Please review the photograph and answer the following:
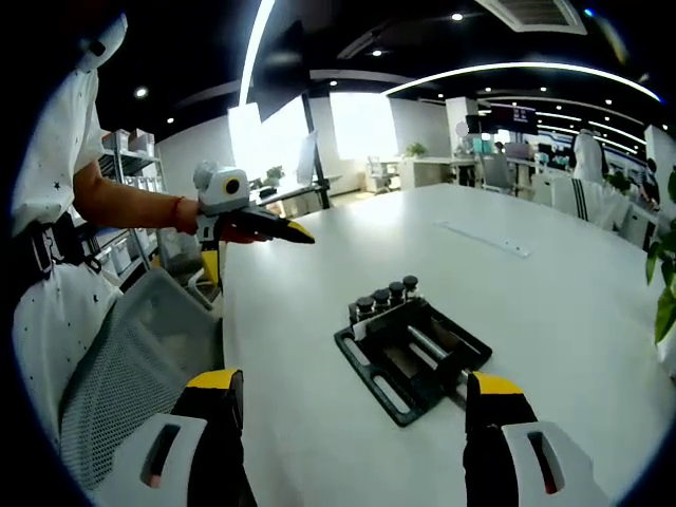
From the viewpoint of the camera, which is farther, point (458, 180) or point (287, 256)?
point (458, 180)

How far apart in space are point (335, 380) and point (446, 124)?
7.085m

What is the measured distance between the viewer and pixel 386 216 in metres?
0.713

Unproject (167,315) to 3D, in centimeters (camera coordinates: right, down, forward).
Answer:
(-27.6, 7.0, 25.2)

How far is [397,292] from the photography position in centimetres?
25.1

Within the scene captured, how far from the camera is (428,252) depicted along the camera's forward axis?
1.475 ft

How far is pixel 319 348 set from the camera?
0.272 metres

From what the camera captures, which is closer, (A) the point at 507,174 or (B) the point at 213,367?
(B) the point at 213,367

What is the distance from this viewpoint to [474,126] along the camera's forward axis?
2865 millimetres

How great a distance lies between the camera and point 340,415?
187mm

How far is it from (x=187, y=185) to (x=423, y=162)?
14.514 ft

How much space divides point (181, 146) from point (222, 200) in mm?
4738

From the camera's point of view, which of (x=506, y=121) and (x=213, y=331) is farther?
(x=506, y=121)

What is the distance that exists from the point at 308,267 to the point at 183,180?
4515 millimetres

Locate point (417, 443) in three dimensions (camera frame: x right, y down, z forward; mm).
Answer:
(61, 154, 148)

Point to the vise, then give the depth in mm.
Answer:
(412,354), 213 mm

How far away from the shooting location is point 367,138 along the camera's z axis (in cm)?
450.0

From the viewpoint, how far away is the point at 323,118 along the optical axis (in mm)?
3980
